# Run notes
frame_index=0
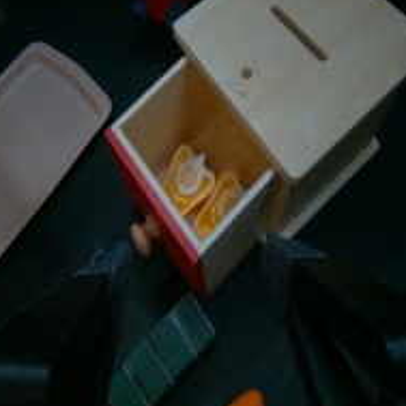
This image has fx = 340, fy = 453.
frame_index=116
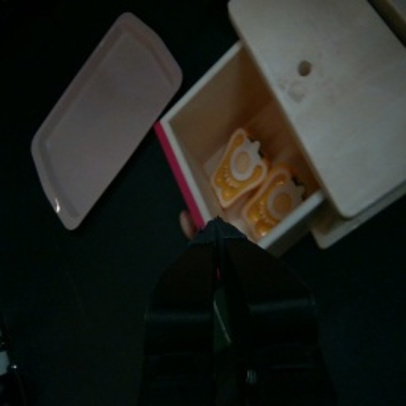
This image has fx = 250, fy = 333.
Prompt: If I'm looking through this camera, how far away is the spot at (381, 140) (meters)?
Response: 0.133

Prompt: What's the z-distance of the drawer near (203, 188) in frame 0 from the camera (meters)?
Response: 0.309

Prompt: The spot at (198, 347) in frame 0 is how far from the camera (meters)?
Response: 0.259

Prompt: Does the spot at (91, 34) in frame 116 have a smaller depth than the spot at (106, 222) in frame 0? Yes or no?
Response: No.

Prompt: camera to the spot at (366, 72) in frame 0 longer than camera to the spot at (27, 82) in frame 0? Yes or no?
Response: No.

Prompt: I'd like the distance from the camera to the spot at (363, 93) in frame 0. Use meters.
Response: 0.244

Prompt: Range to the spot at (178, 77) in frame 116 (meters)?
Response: 0.321

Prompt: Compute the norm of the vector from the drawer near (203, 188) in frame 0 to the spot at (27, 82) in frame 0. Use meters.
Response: 0.269

